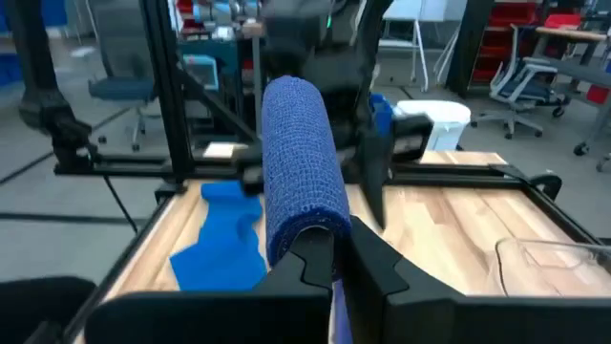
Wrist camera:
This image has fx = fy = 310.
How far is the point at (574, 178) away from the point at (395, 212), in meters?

It comes to 2.648 m.

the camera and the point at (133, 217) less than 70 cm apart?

no

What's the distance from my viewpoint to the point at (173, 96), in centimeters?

Maybe 56.6 cm.

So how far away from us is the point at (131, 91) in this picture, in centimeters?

Roughly 252.9 cm.

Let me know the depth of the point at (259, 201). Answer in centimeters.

Somewhere near 56.4 cm.

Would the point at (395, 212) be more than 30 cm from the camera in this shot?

yes

